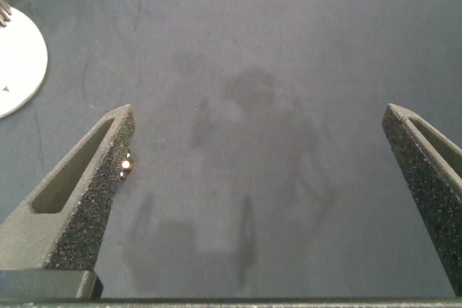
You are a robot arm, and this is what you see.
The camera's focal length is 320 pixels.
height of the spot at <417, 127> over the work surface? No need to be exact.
Roughly 261 mm
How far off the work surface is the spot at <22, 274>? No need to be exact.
Roughly 279 mm
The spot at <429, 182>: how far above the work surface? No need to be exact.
Roughly 269 mm
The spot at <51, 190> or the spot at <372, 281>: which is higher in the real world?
The spot at <51, 190>
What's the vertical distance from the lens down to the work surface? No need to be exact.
Roughly 355 mm
